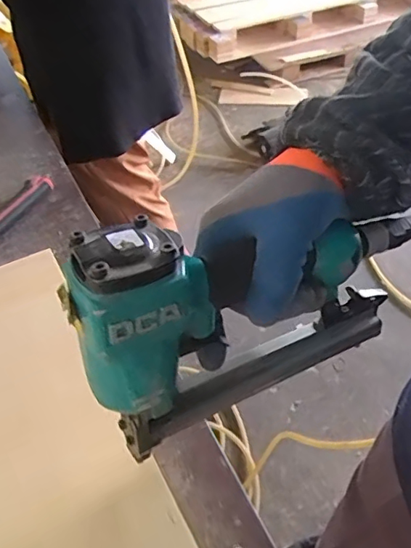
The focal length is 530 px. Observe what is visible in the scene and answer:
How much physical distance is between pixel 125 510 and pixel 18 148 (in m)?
0.699

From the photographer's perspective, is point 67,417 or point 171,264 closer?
point 171,264

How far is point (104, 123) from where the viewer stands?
109.9cm

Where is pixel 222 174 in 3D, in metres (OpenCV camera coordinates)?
(0.066, -0.388, 1.992)

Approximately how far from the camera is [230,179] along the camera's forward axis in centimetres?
199.7

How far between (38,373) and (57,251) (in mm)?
304

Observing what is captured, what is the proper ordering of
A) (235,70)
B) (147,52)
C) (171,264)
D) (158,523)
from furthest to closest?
(235,70) > (147,52) > (158,523) > (171,264)

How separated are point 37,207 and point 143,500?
50.9cm

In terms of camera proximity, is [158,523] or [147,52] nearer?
[158,523]

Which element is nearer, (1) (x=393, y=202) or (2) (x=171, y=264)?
(2) (x=171, y=264)

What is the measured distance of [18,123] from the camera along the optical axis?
1.024 m

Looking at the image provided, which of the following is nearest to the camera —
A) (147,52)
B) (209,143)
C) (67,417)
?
(67,417)

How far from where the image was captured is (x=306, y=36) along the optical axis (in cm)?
263.3

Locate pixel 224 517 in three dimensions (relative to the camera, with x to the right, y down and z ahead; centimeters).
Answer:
(1.8, 20.5, 48.0)

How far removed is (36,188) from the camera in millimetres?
759

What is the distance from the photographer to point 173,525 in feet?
1.176

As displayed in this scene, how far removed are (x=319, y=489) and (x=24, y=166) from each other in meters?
0.944

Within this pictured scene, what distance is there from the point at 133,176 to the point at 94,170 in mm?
110

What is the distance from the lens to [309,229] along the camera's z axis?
0.310 metres

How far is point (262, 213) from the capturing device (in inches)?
12.66

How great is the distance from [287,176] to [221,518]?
310mm

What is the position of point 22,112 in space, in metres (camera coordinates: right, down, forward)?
(-0.366, -0.326, 1.047)

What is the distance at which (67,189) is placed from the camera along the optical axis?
81.7 centimetres
